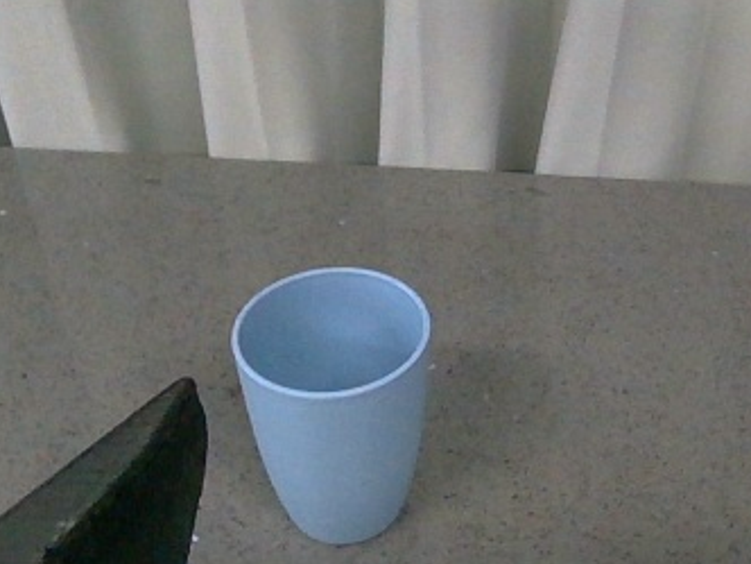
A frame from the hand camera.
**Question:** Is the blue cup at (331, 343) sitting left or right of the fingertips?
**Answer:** left

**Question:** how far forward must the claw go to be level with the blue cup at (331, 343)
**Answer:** about 24.9 cm

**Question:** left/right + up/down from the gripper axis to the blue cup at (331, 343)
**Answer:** left 7.9 cm and down 18.3 cm

